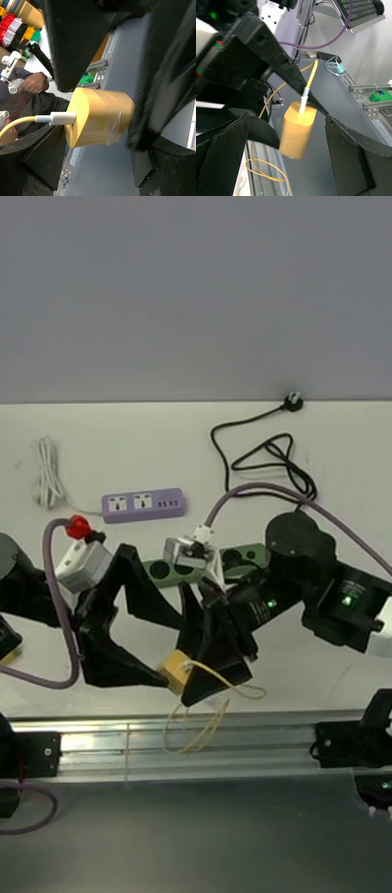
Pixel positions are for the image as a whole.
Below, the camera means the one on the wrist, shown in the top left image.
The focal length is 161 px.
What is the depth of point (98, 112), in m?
0.104
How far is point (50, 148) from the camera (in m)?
0.097
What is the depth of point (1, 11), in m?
2.049
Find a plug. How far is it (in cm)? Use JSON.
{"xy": [100, 116], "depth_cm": 10.5}
